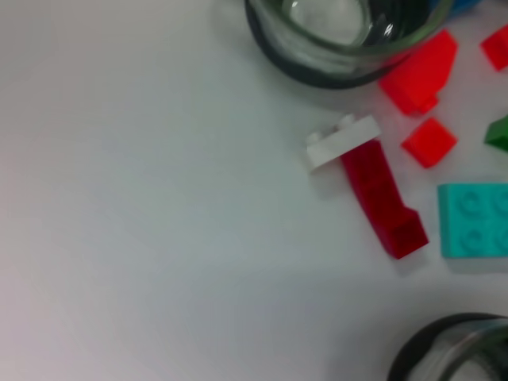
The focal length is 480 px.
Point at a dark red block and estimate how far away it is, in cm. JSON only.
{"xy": [385, 198], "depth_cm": 20.4}
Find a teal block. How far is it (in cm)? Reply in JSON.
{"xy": [473, 218], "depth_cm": 20.9}
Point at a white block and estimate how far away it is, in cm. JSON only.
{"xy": [343, 142], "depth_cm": 20.9}
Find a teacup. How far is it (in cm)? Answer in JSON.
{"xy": [350, 32], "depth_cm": 22.0}
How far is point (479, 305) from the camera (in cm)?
21.5
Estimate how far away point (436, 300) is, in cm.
21.3
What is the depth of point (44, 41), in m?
0.206
